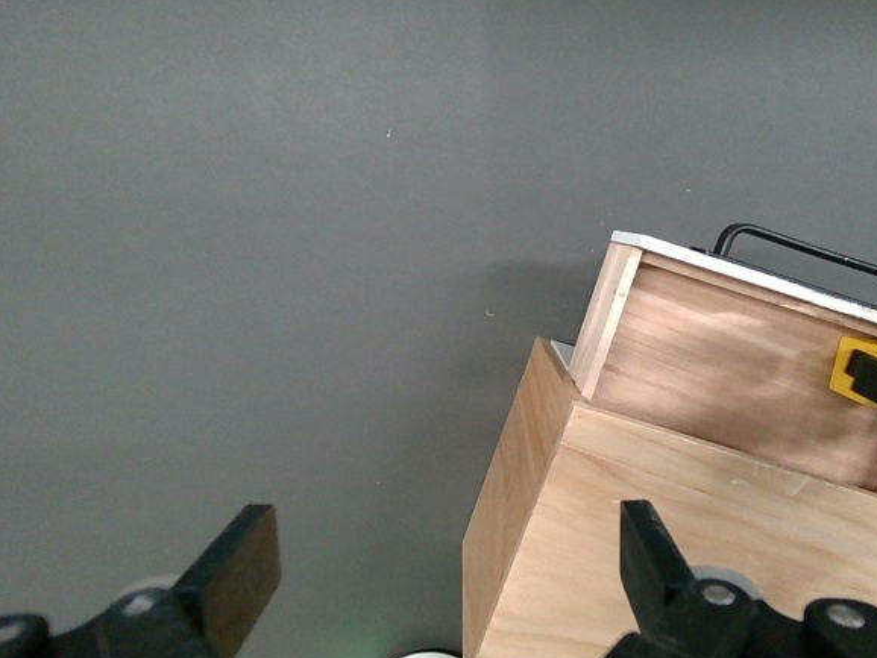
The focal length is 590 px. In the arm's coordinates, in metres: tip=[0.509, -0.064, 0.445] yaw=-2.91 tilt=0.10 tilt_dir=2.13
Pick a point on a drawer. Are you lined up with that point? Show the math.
Drawer: at (546, 607)
Going straight down, the gripper lands at: (464, 299)
Error right in the picture ≈ 0.058 m
Error up in the picture ≈ -0.209 m
Picture right, in the arm's axes = (cos(yaw), sin(yaw)) = (cos(-2.91), sin(-2.91)) = (-0.973, -0.230)
Picture up, in the arm's axes = (-sin(yaw), cos(yaw)) = (0.230, -0.973)
Move = error right × picture right + error up × picture up = 0.058 × (-0.973, -0.230) + (-0.209) × (0.230, -0.973) = (-0.105, 0.190) m
Goal = tip + move = (0.509, -0.064) + (-0.105, 0.190) = (0.404, 0.126) m
Length of the move = √((-0.105)² + 0.190²) = 0.217 m
Lined up (within 0.02 m)? 0.217 ≥ 0.02, so no
